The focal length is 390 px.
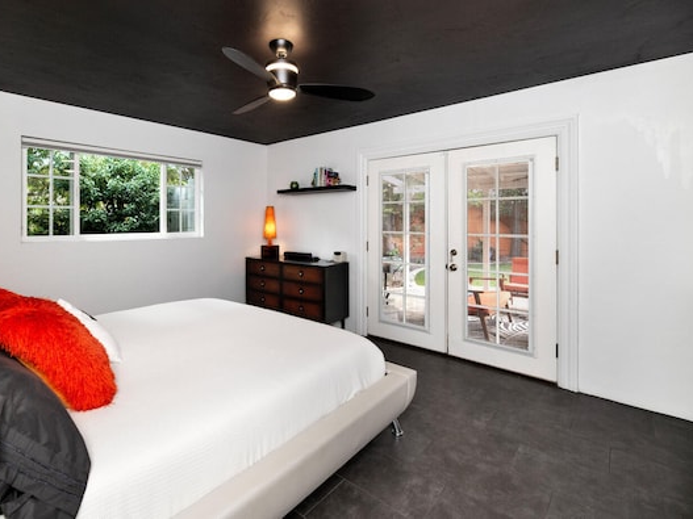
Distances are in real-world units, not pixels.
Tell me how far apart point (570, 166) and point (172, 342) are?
293cm

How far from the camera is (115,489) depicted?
0.99 meters

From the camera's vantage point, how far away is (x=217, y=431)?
4.14 feet

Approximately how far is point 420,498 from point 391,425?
22.8 inches

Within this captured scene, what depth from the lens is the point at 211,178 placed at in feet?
14.2

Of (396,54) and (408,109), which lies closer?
(396,54)

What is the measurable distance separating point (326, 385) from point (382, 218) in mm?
2581

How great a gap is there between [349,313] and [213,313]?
2.02 meters

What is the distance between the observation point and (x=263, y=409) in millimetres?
1433

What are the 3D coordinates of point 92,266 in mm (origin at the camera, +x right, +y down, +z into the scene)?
(-2349, 61, 3389)

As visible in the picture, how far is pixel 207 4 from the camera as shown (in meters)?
1.80

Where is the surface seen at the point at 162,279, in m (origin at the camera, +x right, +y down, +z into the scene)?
(-1.94, 0.21, 3.91)

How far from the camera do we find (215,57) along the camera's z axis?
2364mm

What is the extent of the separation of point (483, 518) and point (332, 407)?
2.52 ft

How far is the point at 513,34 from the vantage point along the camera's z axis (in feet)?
7.31

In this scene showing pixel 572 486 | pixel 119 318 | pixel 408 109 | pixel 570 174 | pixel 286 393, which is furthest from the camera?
pixel 408 109

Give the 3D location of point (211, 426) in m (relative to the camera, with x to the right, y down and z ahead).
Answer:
(-0.46, 0.56, 1.26)

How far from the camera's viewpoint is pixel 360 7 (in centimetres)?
188

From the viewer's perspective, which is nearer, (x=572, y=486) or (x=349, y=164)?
(x=572, y=486)

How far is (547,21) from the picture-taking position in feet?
6.89

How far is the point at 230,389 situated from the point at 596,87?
3.08 m

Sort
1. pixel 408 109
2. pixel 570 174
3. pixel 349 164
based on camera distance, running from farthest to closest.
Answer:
pixel 349 164, pixel 408 109, pixel 570 174

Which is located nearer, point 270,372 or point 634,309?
point 270,372
